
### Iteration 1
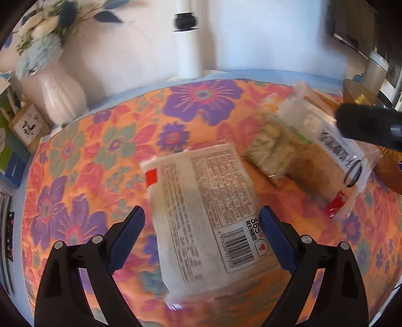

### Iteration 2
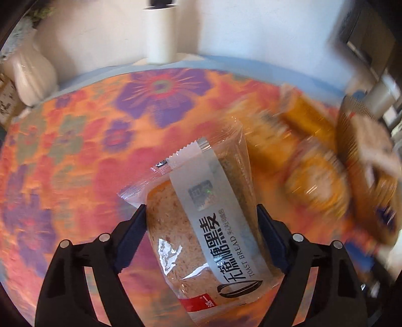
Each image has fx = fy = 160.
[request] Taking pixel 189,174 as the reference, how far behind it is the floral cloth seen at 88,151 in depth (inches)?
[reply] About 1.5 inches.
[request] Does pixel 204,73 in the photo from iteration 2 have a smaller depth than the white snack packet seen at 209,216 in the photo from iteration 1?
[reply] No.
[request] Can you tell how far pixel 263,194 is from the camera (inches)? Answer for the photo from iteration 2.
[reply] About 5.6 inches.
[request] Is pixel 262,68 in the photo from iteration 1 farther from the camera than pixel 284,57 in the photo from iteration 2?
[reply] Yes.
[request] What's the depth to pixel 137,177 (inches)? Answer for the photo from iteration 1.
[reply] About 6.4 inches.
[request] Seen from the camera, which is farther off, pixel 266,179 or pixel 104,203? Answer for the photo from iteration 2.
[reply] Pixel 266,179.
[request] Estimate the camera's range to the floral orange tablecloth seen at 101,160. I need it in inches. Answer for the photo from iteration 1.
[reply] About 7.0 inches.
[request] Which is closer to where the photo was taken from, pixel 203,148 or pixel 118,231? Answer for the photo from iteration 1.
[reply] Pixel 118,231.
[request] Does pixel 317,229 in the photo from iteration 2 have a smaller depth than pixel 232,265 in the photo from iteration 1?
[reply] No.
